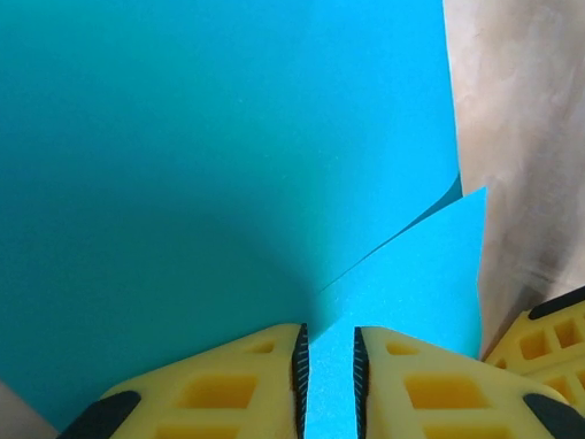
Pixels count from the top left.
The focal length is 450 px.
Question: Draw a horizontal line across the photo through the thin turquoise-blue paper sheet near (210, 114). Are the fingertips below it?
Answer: yes

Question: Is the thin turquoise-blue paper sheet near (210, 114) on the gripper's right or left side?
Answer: left

